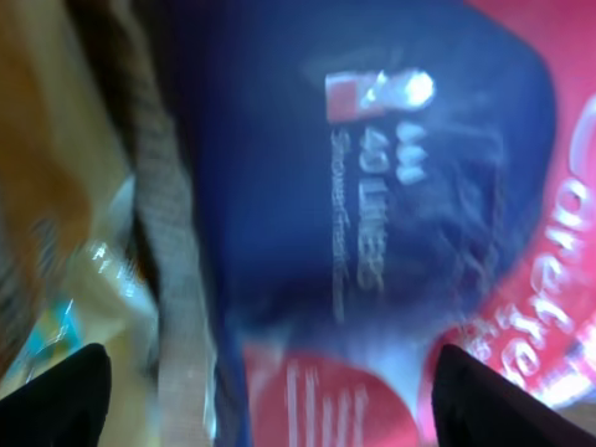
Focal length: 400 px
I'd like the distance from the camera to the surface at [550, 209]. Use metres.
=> 0.079 m
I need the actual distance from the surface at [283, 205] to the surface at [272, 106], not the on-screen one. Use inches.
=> 0.7 in
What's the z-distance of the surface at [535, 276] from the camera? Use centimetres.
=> 8.7 cm
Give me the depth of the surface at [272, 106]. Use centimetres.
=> 6.3 cm
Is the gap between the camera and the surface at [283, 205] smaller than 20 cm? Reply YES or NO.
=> YES
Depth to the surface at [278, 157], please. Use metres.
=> 0.067 m
